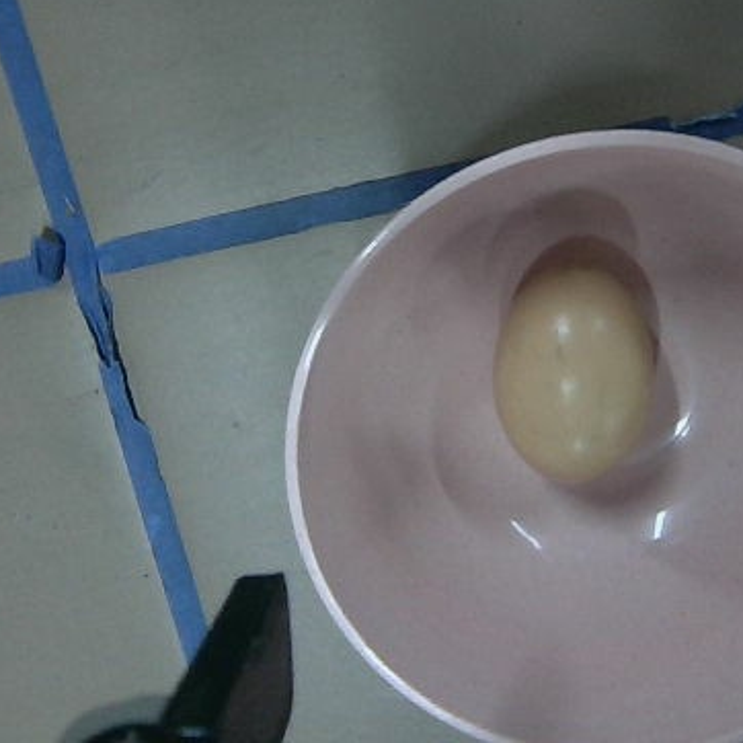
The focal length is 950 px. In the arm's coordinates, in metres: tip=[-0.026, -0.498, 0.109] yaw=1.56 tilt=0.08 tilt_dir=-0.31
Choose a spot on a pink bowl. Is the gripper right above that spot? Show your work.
Pink bowl: pixel (678, 600)
Going straight down, the gripper lands at: (555, 424)
Offset right in the image ~ 0.035 m
Offset up in the image ~ -0.057 m
Image right, in the arm's axes = (cos(yaw), sin(yaw)) = (cos(1.56), sin(1.56)) = (0.011, 1.000)
Image up, in the arm's axes = (-sin(yaw), cos(yaw)) = (-1.000, 0.011)
Move = offset right * image right + offset up * image up = 0.035 * (0.011, 1.000) + (-0.057) * (-1.000, 0.011) = (0.057, 0.034) m
Goal = tip + move = (-0.026, -0.498) + (0.057, 0.034) = (0.031, -0.464) m
Length of the move = sqrt(0.057**2 + 0.034**2) = 0.066 m
Lined up (within 0.02 m)? 0.066 >= 0.02, so no
